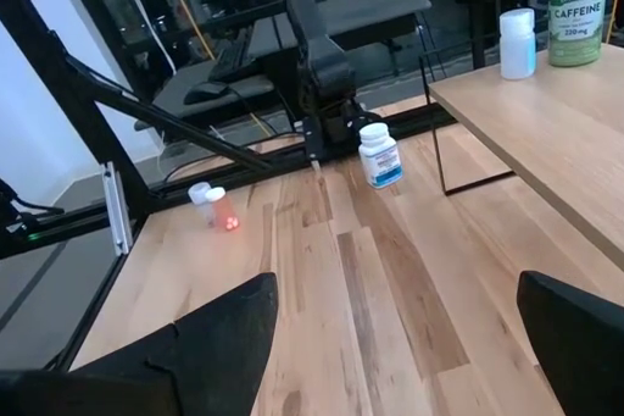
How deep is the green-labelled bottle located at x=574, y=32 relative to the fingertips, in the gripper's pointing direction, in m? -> about 0.32 m
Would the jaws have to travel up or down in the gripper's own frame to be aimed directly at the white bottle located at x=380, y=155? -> down
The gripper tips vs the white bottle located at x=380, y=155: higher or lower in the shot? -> lower
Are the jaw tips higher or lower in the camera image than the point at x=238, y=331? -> higher
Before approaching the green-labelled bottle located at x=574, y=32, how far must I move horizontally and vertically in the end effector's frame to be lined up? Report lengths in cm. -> 19 cm to the right; 9 cm up
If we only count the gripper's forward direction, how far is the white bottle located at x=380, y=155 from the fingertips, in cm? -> about 44 cm
